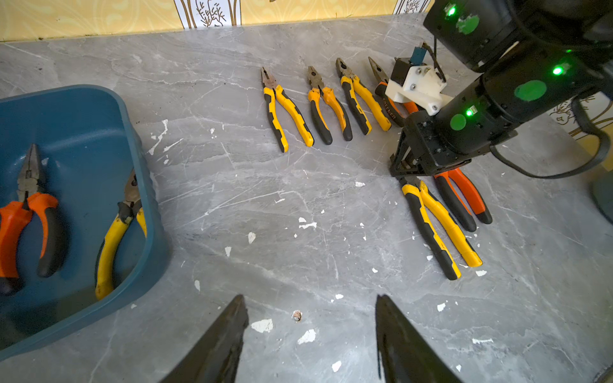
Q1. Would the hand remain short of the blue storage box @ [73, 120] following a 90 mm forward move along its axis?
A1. Yes.

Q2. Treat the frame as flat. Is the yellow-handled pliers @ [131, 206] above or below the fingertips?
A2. Above.

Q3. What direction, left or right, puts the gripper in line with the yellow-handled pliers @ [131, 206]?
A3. Left.

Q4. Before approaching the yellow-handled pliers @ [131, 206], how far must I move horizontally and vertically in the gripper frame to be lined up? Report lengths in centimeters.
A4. Left by 20.1 cm / down by 4.2 cm.

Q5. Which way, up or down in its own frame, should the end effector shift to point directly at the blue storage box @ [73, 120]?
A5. Up.

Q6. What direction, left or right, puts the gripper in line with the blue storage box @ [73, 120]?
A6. Left.

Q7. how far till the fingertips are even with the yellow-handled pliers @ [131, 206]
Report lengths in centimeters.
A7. 14.4 cm.

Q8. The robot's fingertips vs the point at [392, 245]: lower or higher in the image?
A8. Lower.

